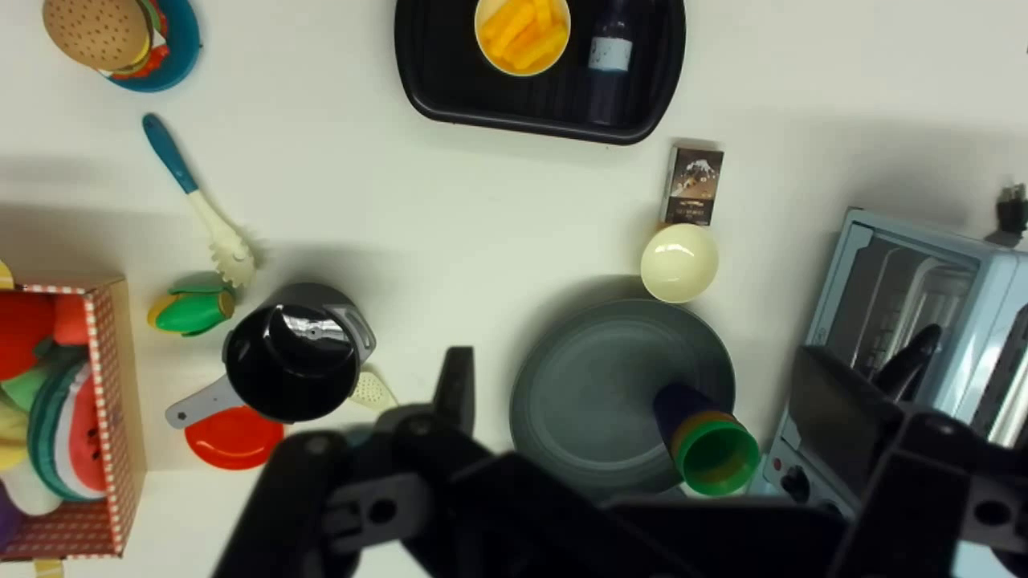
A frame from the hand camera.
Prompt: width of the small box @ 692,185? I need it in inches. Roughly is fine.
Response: 2

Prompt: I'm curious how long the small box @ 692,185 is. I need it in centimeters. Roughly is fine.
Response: 8

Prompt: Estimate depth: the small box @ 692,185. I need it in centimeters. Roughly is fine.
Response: 59

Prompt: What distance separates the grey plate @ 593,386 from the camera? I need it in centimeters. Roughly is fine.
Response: 66

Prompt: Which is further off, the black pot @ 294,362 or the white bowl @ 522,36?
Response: black pot

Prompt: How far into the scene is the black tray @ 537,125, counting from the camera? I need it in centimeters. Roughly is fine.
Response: 54

